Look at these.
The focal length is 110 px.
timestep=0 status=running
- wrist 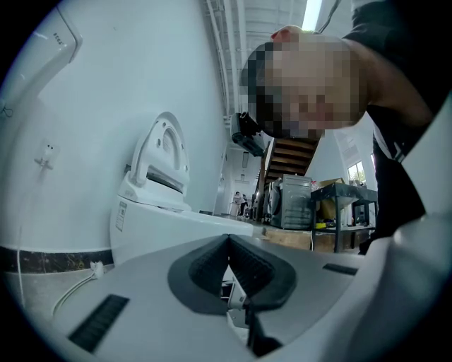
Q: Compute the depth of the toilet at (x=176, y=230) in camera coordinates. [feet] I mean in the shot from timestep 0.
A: 0.9 ft
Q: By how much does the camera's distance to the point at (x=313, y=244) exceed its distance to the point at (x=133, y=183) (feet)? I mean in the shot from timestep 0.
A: 2.2 ft
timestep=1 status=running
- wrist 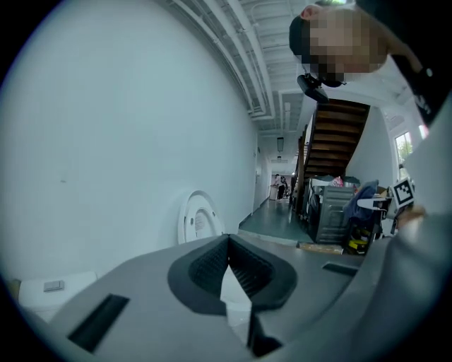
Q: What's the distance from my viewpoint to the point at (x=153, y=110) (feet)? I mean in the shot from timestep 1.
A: 1.5 ft
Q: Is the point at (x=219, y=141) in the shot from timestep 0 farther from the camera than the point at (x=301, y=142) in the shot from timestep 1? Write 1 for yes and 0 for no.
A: 0
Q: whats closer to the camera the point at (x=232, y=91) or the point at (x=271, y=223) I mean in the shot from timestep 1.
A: The point at (x=232, y=91)
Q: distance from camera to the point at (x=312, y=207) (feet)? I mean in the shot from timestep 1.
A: 4.5 ft
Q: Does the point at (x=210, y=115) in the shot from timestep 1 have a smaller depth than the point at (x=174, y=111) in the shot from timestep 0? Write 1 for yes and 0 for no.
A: 0
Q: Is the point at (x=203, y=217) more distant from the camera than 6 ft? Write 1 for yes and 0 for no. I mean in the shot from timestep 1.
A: 0
